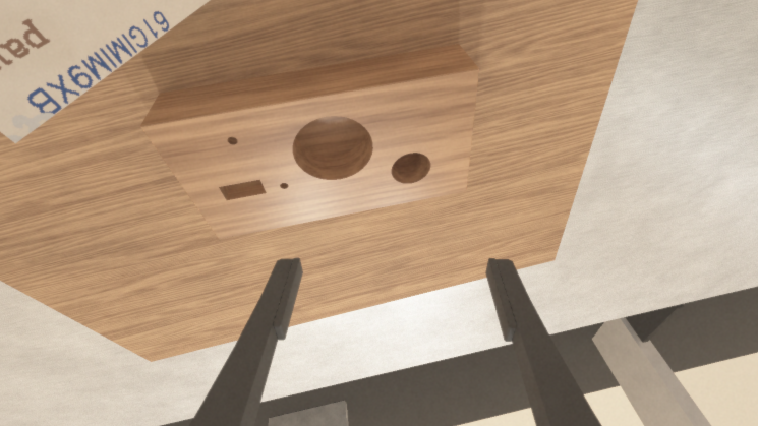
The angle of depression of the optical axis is 41°.
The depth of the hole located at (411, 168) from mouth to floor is 2.5 centimetres.
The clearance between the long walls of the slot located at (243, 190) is 1.2 centimetres.
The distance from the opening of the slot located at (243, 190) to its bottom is 0.9 centimetres.
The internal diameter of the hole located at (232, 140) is 0.5 centimetres.
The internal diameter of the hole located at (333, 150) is 4.7 centimetres.
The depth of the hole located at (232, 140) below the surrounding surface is 0.6 centimetres.
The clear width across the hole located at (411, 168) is 2.6 centimetres.
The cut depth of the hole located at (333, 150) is 2.5 centimetres.
